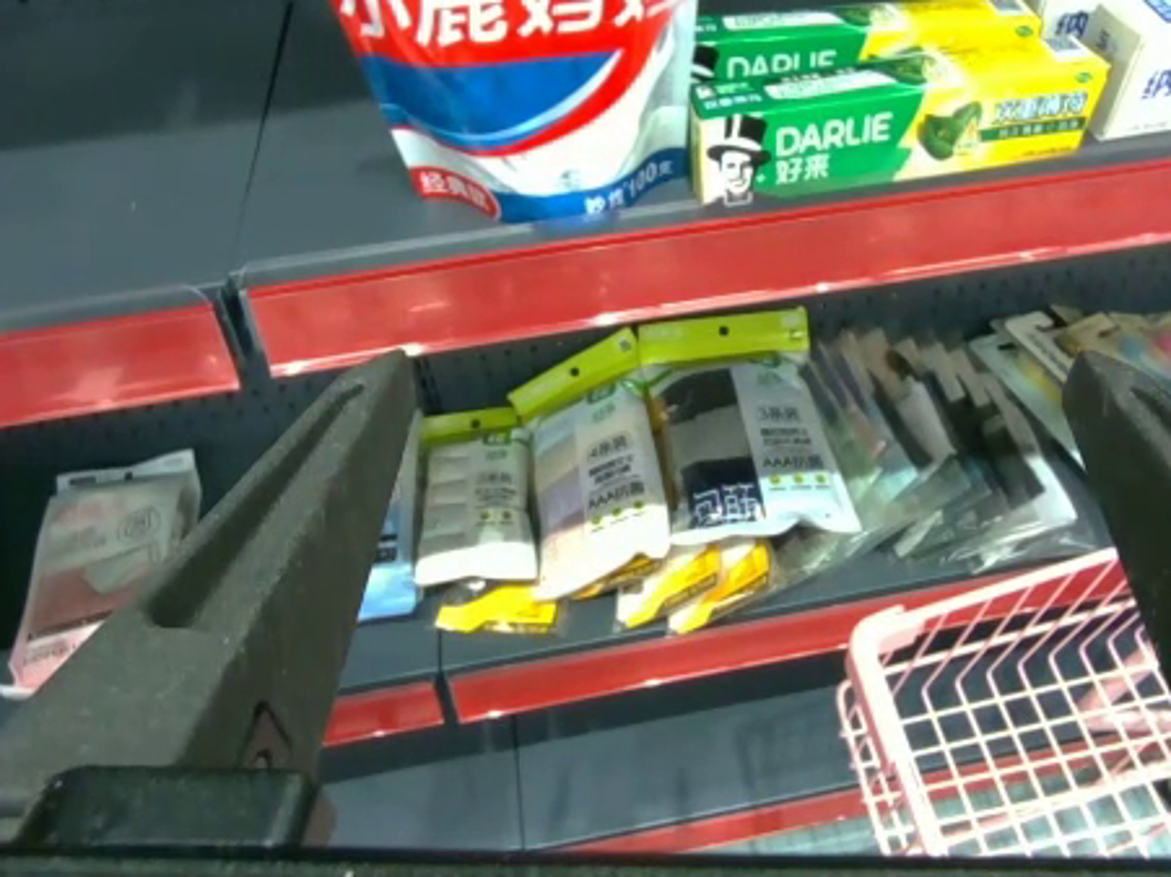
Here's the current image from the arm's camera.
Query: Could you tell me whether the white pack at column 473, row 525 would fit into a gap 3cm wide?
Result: no
